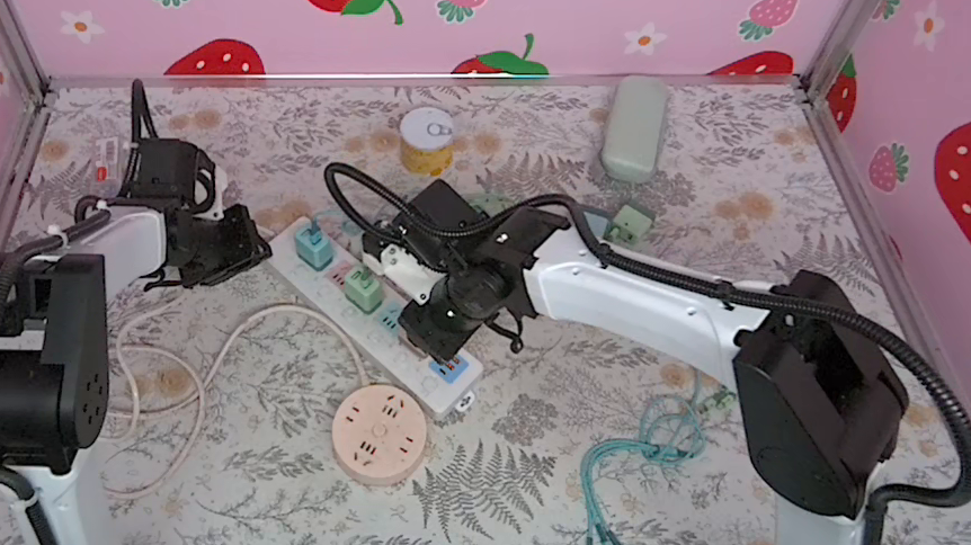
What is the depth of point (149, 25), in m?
1.196
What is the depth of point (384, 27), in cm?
120.2
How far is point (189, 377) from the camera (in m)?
0.933
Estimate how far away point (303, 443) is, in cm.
89.8
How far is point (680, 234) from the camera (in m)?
1.070
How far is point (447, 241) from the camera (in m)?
0.715
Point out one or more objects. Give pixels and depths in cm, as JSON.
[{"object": "pale green glasses case", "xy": [635, 118], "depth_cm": 116.2}, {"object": "round pink power socket", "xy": [380, 432], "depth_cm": 87.3}]
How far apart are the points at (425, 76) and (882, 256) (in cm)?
68.1
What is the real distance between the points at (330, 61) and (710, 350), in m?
0.832
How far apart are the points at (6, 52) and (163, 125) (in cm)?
25.2
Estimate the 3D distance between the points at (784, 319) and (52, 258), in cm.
49.3
